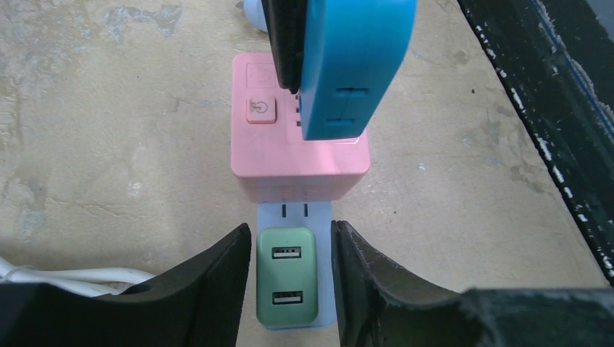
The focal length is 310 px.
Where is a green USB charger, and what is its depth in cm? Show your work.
Position in the image: (287, 262)
Endpoints: (285, 228), (287, 327)
Span in pixels = √((287 - 285)² + (327 - 228)²) = 99 px
Physical span ≈ 3.9 cm
Depth = focal length × physical span / span in pixels = 310 × 3.9 / 99 = 12.2 cm
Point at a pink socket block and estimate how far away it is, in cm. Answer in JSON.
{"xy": [290, 169], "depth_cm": 12.8}
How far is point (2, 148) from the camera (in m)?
0.202
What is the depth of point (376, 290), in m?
0.070
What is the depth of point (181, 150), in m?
0.214
